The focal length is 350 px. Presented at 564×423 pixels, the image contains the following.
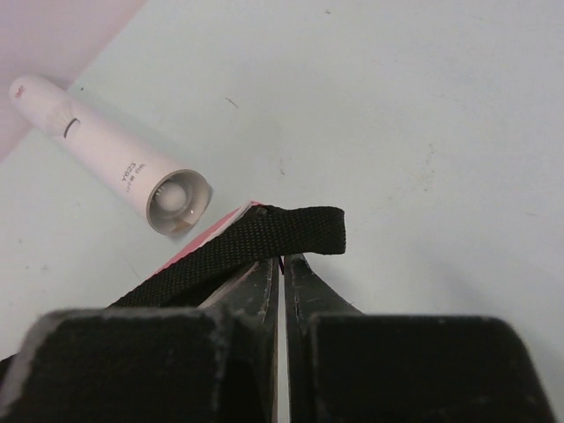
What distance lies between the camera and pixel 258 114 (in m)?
0.359

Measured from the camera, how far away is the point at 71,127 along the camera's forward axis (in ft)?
1.265

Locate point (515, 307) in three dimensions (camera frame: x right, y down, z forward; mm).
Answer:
(145, 62, 209)

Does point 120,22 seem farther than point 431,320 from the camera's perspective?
Yes

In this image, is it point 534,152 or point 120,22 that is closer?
point 534,152

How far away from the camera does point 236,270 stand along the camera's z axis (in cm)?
12.4

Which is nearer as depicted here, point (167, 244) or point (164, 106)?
point (167, 244)

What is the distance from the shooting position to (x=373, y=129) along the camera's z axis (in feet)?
0.969

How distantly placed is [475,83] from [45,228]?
512 millimetres

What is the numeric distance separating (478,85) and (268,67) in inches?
8.33

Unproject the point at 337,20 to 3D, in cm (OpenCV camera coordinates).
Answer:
(5.7, -19.8, 35.9)

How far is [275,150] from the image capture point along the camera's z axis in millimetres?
332

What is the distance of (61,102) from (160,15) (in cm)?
20.9

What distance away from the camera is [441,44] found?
0.297m

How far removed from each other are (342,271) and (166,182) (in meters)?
0.167

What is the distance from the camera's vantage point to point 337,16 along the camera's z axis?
0.361 m

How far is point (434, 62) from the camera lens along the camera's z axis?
294 millimetres
